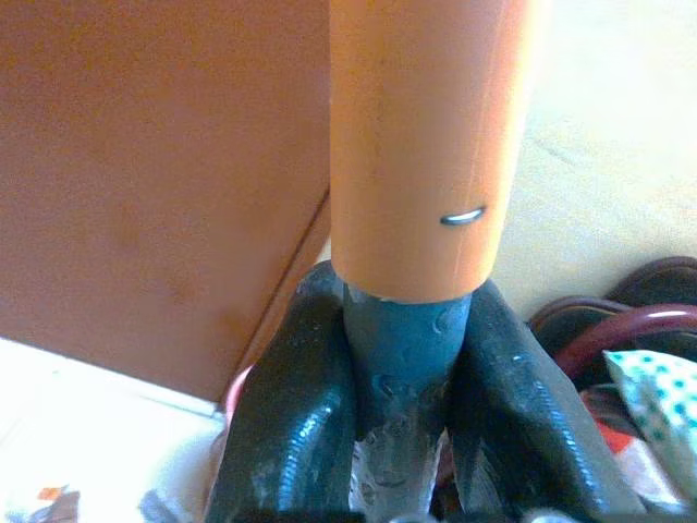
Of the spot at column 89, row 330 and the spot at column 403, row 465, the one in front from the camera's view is the spot at column 403, row 465.
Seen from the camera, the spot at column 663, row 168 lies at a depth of 730 millimetres.
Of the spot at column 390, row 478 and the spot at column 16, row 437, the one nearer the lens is the spot at column 390, row 478.
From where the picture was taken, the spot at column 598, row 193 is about 749 millimetres away.
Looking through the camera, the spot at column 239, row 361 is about 920 millimetres away.
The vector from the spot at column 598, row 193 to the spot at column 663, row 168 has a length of 108 millimetres.
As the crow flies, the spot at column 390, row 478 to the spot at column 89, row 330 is 933 millimetres.
